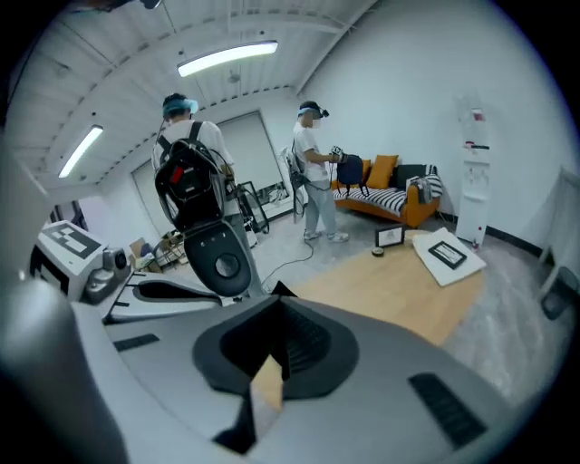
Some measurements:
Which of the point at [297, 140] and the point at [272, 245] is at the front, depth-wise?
the point at [297, 140]
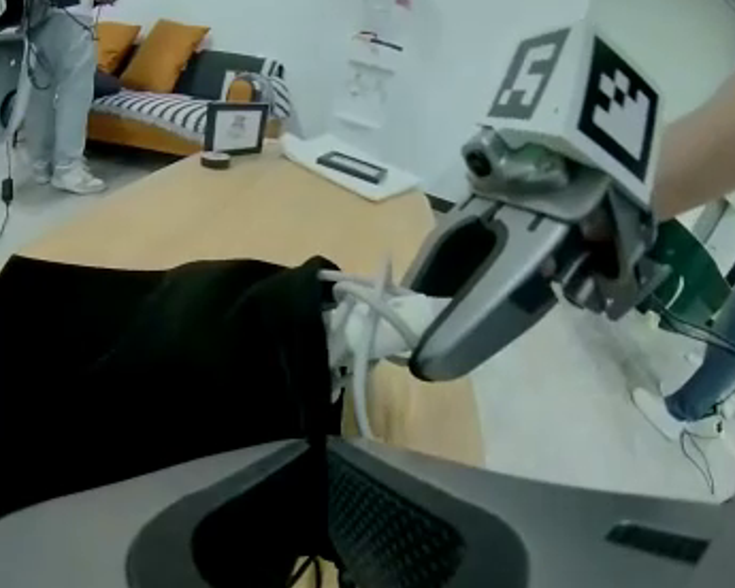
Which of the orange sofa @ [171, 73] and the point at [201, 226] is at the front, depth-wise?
the point at [201, 226]
